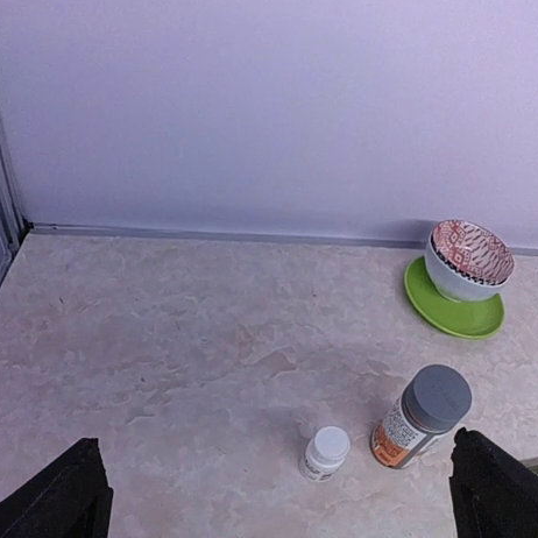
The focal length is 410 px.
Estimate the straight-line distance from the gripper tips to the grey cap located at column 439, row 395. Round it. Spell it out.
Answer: twenty-three centimetres
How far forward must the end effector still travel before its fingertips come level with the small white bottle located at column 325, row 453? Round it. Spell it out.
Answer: thirteen centimetres
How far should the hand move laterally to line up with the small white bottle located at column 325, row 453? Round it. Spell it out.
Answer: four centimetres right
